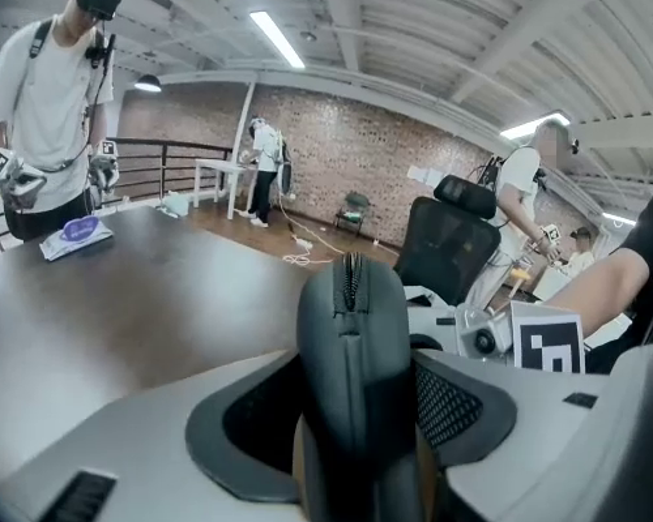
Operator: Does this frame include the case? Return JSON.
Robot: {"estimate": true}
